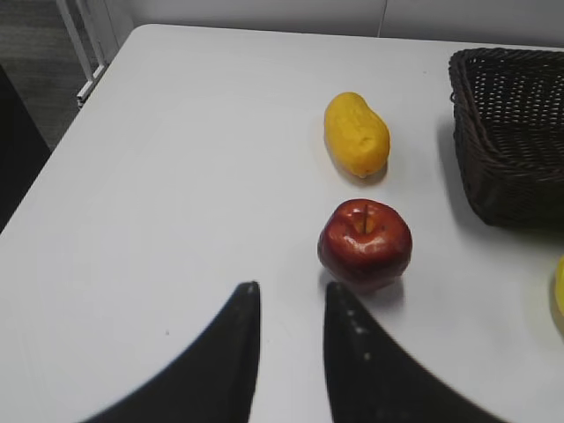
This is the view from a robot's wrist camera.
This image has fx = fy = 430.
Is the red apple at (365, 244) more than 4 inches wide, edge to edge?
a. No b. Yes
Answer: a
